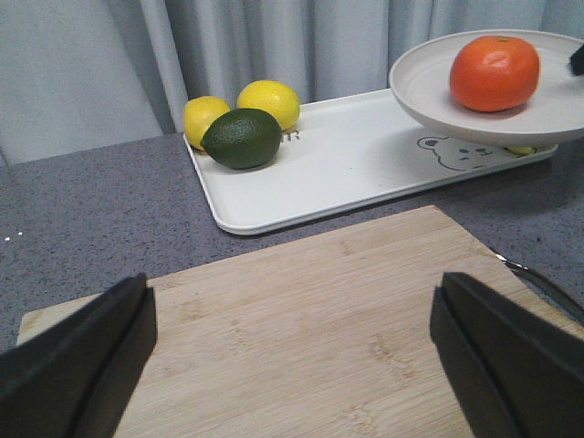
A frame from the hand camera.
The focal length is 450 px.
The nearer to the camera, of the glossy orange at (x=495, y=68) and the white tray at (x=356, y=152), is the glossy orange.
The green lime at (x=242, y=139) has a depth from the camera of 460 millimetres.
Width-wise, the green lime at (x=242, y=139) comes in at 74 millimetres.
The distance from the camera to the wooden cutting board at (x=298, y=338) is 274 millimetres.
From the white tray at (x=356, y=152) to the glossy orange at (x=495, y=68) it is 183 millimetres.
